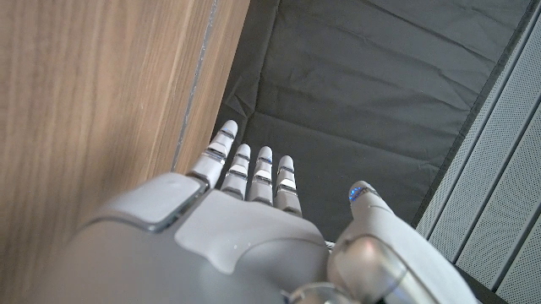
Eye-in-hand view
1. Depth to pixel (76, 219), please. [cm] Format: JSON
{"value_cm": 16.4}
2. Compute the depth of pixel (416, 120) in camera coordinates. [cm] Format: JSON
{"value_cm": 66.5}
3. Pixel (52, 208) is how far from the camera in cm? Format: JSON
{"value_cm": 13.9}
4. Farther one, pixel (190, 40) or pixel (65, 22)? Format: JSON
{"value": "pixel (190, 40)"}
